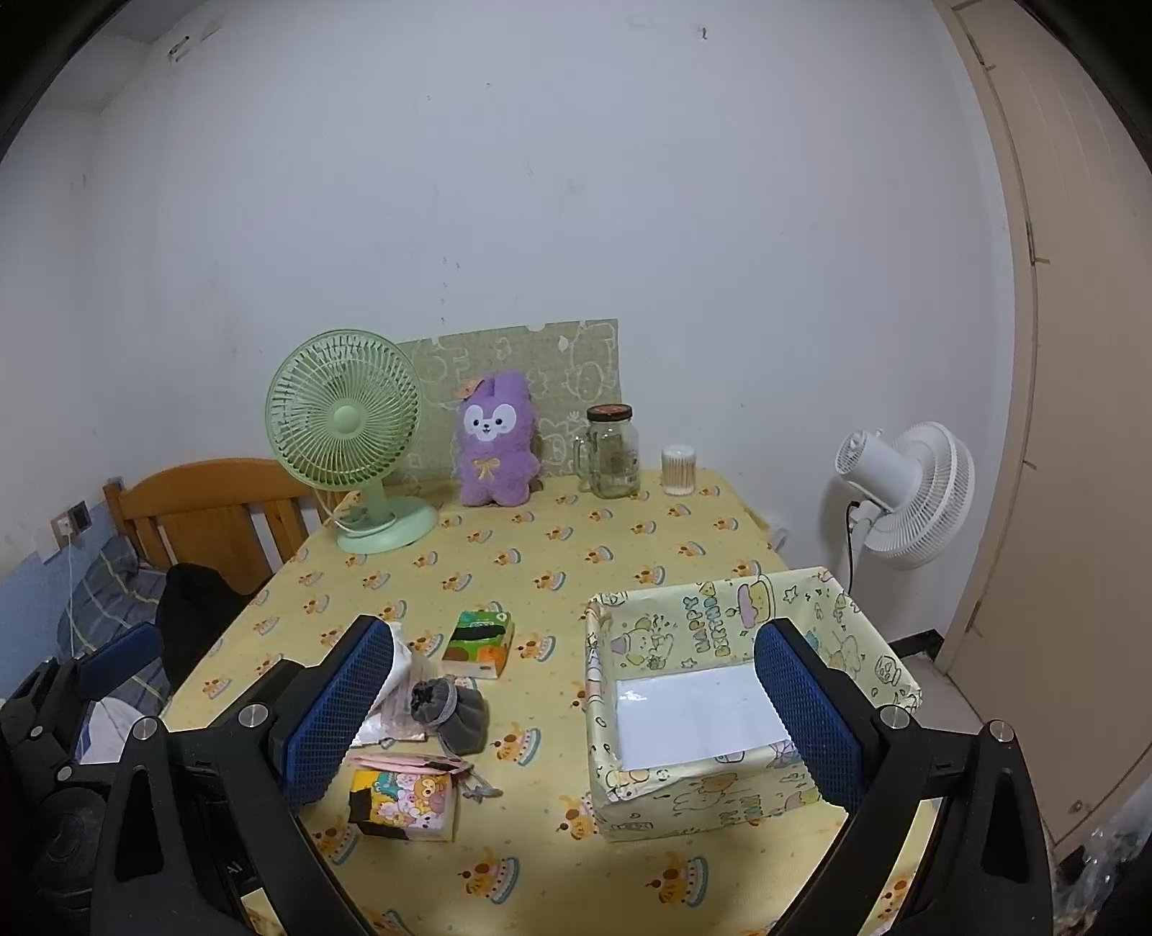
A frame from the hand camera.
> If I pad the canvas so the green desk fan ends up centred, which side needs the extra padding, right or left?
left
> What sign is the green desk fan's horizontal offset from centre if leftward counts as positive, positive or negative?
positive
